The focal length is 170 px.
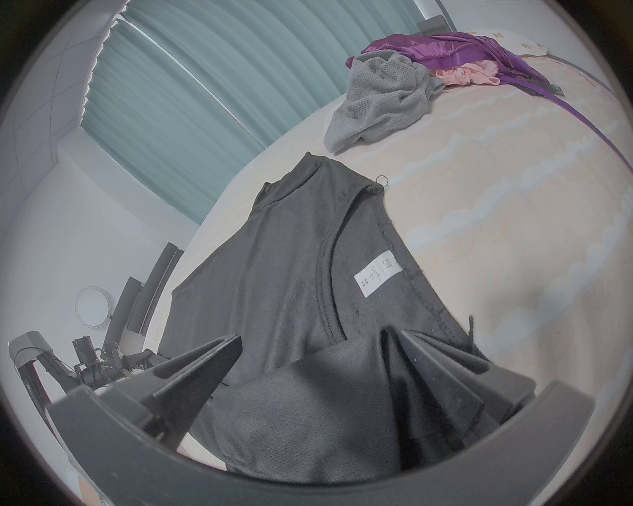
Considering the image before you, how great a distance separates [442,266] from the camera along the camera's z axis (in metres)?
0.092

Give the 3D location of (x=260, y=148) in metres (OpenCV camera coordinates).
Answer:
(-0.510, -0.953, 1.375)

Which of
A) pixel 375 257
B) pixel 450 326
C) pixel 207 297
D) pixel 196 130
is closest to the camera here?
pixel 450 326

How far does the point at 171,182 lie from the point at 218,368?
2615 mm

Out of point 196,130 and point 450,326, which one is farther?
point 196,130

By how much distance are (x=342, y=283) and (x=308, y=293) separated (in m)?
0.030

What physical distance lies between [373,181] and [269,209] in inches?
6.99

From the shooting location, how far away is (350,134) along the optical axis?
0.717ft

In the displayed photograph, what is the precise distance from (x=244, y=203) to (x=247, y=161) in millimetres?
1366

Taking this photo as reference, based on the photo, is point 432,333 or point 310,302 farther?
point 310,302

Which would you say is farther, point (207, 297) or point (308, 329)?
point (207, 297)

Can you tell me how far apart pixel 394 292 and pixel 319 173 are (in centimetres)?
20.9

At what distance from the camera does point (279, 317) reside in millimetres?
141

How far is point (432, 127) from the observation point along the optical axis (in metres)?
0.162

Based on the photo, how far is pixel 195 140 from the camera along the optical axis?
4.251 ft

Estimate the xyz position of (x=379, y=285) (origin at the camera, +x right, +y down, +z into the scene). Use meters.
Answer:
(0.041, 0.021, 0.105)

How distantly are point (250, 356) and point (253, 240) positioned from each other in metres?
0.169

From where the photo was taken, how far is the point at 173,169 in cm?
154.5

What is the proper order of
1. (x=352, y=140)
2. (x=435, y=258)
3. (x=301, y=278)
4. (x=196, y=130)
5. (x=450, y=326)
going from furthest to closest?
(x=196, y=130), (x=352, y=140), (x=301, y=278), (x=435, y=258), (x=450, y=326)

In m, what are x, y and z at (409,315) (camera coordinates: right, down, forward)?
(0.053, 0.035, 0.086)

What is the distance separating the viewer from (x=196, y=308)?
0.875ft

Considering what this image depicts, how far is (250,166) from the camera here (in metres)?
0.957

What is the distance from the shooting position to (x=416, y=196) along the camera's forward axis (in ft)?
0.424
